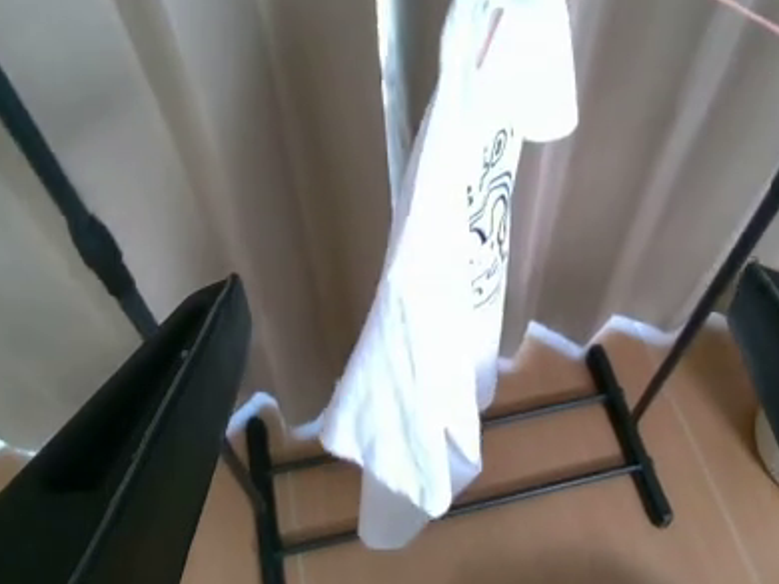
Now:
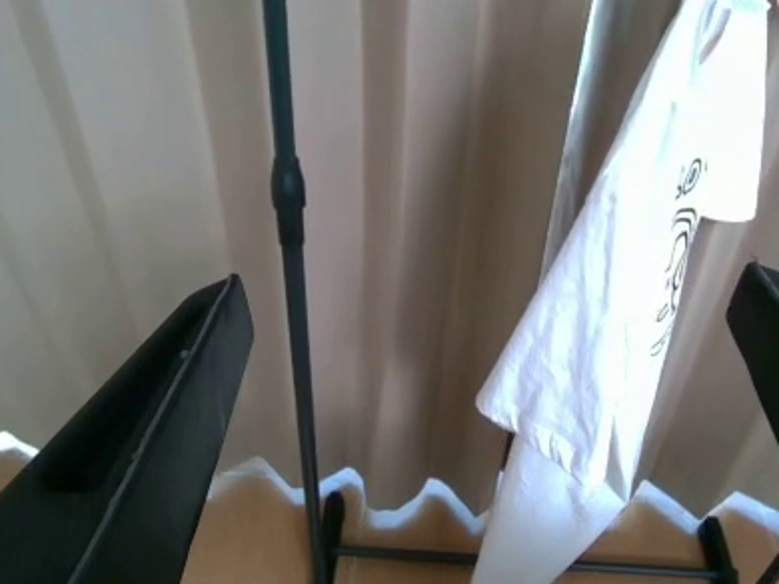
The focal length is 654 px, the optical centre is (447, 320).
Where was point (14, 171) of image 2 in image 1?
out of view
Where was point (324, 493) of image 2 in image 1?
[244, 421]
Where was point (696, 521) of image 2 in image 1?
[581, 350]
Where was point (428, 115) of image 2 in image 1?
[223, 76]
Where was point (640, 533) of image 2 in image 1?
[536, 369]
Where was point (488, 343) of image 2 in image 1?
[356, 264]
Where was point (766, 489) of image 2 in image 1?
[640, 309]
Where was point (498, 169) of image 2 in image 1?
[317, 109]
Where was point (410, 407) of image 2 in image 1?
[297, 334]
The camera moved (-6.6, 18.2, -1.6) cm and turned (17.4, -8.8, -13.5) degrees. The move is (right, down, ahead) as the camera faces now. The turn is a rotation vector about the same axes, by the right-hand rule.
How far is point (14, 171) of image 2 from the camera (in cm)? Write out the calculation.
Match in image 1: out of view, so can't triangulate
Depth ≈ 97.0 cm
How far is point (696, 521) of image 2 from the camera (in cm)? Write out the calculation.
Match in image 1: (581, 350)
Lens distortion: small
Corrected for the turn = (581, 350) rotated by (-17.4, 8.8, 13.5) degrees = (666, 611)
Parallax in y = 611 - 521 = 90 px
Pixels from centre = 611 - 320 = 291 px
Depth = (focal length * move down - pixels from centre * move ahead) / parallax = (654 * 18.2 - 291 * (-1.6)) / 90 = (11902.8 - (-465.6)) / 90 = 12368.4 / 90 = 137.4 cm
